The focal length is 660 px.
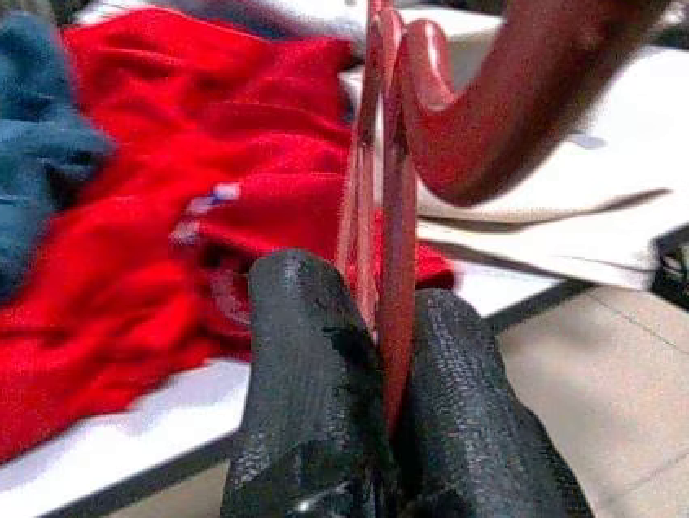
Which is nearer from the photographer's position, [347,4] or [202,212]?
[202,212]

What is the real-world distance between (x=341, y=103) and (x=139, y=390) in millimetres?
227

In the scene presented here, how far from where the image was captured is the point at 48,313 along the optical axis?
0.282 meters

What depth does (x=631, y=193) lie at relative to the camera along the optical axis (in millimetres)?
363

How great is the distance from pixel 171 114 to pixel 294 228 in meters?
0.141

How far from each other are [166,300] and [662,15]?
0.279 meters

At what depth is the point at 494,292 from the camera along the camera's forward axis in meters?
0.339

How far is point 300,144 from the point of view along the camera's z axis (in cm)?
40.1

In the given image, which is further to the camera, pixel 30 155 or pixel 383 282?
pixel 30 155

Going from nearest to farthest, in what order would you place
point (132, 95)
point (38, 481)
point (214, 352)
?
point (38, 481), point (214, 352), point (132, 95)

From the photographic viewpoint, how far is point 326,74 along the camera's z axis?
0.426 metres

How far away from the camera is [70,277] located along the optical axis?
28.9cm

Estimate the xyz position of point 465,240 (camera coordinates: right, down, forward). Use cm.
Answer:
(6.6, -1.0, 36.7)

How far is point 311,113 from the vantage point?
0.417m

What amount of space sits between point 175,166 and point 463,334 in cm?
29.1

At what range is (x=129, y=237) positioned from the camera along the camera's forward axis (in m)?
0.304

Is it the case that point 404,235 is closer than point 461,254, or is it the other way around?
point 404,235

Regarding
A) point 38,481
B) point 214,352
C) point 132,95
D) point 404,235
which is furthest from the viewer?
point 132,95

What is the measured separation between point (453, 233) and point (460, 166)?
322 mm

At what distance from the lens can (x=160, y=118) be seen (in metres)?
0.403

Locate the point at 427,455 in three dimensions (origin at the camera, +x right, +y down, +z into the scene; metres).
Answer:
(0.008, 0.019, 0.063)

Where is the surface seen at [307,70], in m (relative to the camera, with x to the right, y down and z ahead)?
(-0.025, -0.122, 0.425)

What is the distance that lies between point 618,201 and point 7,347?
315 millimetres
